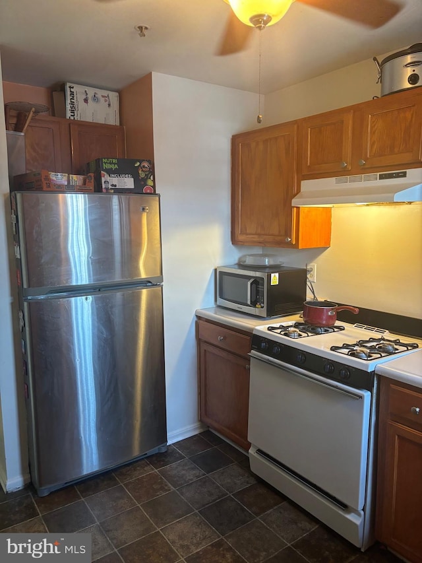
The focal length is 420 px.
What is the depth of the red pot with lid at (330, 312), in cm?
238.5
